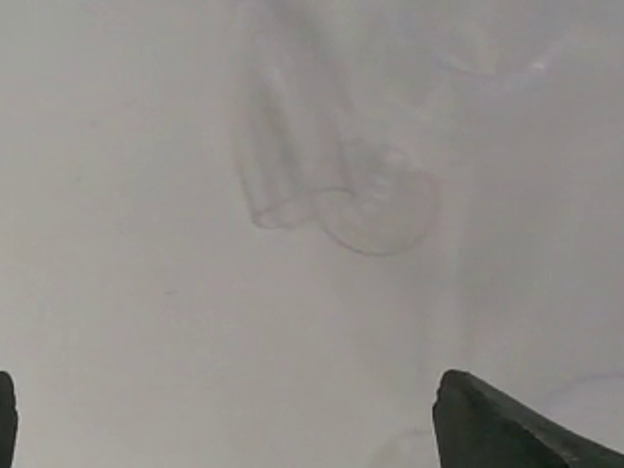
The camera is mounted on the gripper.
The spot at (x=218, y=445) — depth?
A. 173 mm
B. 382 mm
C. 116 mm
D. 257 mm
B. 382 mm
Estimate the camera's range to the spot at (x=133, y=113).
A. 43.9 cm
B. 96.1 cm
A. 43.9 cm
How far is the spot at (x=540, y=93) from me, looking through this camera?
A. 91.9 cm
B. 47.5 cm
B. 47.5 cm
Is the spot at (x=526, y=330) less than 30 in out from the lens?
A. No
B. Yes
B. Yes
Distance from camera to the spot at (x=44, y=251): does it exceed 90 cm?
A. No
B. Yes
A. No
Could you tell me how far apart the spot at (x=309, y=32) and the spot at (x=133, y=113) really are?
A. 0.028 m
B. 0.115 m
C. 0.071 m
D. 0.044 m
B. 0.115 m
